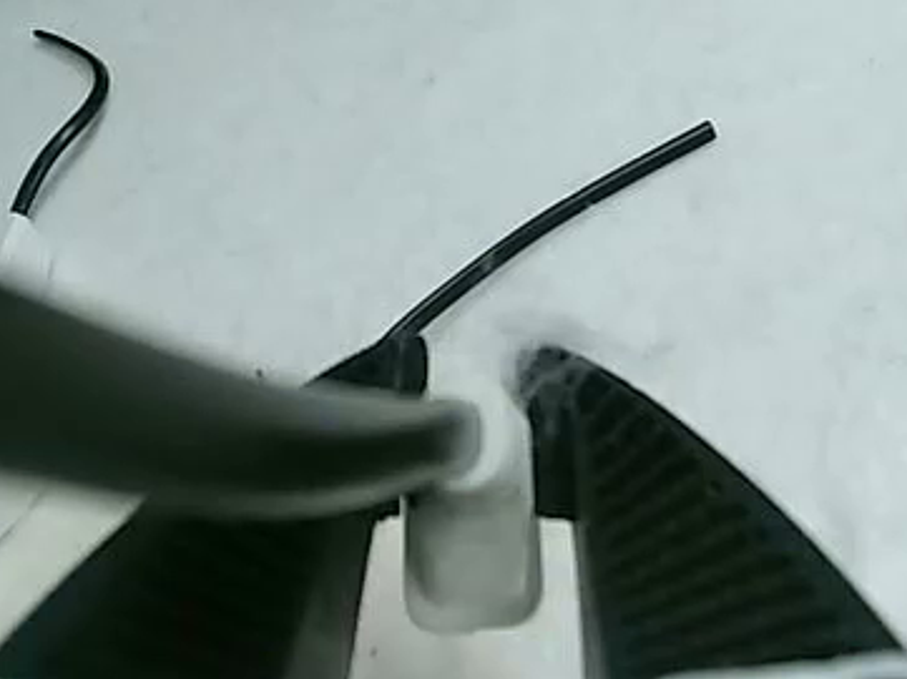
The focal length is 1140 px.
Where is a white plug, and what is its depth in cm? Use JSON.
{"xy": [468, 552], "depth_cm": 11.9}
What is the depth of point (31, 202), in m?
0.364
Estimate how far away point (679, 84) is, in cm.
31.6
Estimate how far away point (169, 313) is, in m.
0.317
